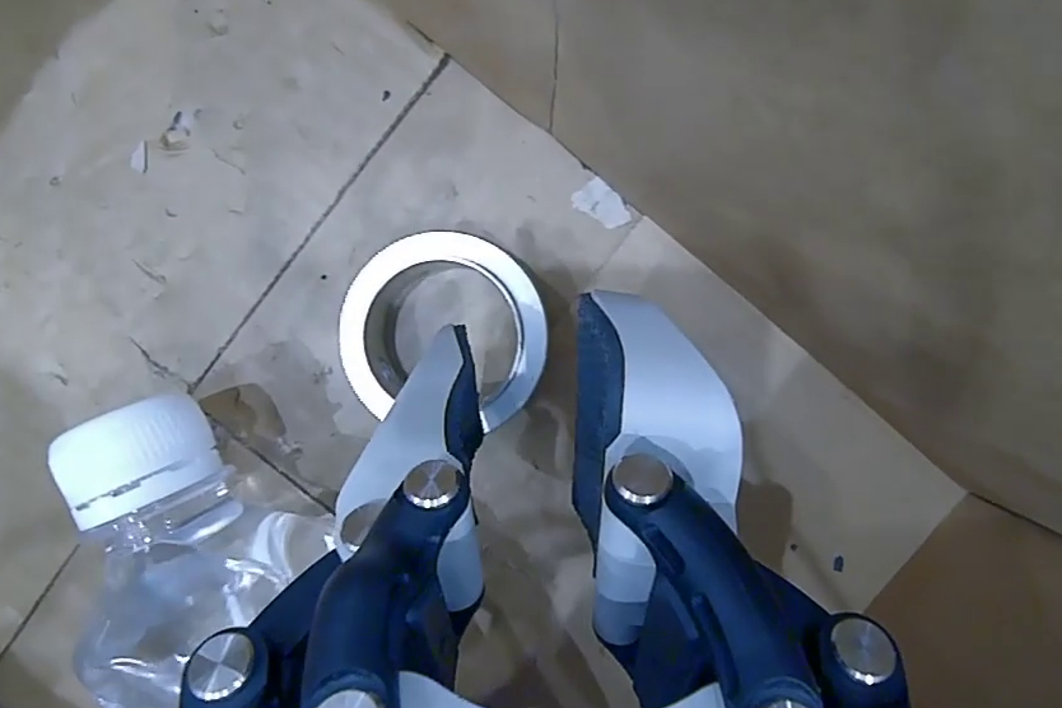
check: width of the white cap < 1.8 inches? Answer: Yes.
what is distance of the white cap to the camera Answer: 5.0 inches.
